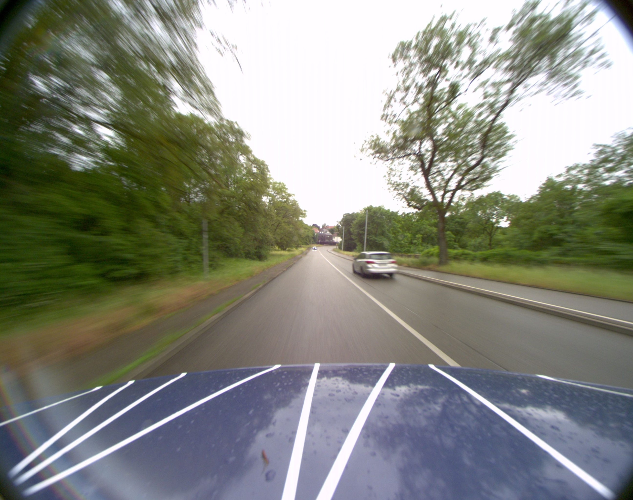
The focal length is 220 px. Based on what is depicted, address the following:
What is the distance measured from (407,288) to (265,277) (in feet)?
23.8

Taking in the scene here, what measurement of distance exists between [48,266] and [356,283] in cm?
1000

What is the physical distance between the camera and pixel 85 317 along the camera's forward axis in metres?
4.40

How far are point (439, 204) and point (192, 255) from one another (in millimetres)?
15888

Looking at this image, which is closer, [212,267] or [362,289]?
[362,289]

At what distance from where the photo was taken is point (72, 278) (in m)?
5.34

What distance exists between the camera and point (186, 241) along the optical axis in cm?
1138

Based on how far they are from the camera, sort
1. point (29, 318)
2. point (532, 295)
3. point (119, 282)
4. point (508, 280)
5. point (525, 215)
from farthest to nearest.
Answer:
1. point (525, 215)
2. point (508, 280)
3. point (532, 295)
4. point (119, 282)
5. point (29, 318)

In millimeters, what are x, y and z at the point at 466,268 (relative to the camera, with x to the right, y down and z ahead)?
(8607, 902, 12826)

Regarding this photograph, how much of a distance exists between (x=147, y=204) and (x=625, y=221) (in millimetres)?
24617

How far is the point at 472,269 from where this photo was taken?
512 inches

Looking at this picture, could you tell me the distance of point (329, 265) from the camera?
2356cm

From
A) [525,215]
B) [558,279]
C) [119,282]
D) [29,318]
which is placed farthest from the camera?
[525,215]

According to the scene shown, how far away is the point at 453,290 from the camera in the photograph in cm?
846

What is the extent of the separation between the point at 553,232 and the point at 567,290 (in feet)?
74.4

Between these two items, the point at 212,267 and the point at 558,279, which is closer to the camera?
the point at 558,279

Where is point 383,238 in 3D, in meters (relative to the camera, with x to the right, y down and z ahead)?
(11.71, -2.46, 39.83)

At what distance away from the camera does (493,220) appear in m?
45.9

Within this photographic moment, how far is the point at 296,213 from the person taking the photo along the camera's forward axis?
113 ft

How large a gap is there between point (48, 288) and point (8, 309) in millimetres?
600

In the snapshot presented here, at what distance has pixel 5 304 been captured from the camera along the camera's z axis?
3.91 meters

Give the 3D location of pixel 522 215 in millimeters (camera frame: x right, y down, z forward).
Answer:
(25021, -4518, 27087)
